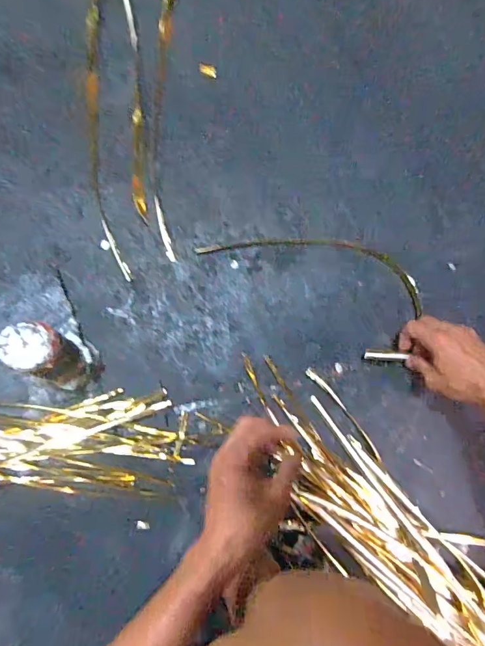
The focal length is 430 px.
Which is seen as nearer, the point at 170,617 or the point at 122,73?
the point at 170,617

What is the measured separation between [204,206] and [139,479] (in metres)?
0.382

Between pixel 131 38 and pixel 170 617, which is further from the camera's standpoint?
pixel 131 38

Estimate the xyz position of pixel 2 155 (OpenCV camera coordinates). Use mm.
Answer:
(-315, -220, 573)

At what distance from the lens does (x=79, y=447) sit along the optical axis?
567mm

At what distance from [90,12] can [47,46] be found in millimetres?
80

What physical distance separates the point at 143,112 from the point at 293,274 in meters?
0.312

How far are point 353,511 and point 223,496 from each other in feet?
0.896

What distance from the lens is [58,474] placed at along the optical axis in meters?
0.564

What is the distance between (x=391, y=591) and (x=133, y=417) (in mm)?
412

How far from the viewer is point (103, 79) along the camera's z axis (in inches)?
24.00

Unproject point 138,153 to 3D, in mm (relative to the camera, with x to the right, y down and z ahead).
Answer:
(-146, -240, 608)

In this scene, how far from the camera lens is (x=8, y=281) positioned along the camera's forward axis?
1.826 feet

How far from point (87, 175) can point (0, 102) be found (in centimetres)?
14.3

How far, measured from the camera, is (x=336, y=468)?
597 mm

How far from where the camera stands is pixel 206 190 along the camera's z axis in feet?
2.012

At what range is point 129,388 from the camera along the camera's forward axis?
578 millimetres

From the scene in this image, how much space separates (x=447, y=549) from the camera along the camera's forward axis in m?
0.582

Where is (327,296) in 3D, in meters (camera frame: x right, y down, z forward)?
(0.126, -0.040, 0.630)

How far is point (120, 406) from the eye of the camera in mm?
577

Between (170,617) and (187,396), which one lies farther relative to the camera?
(187,396)
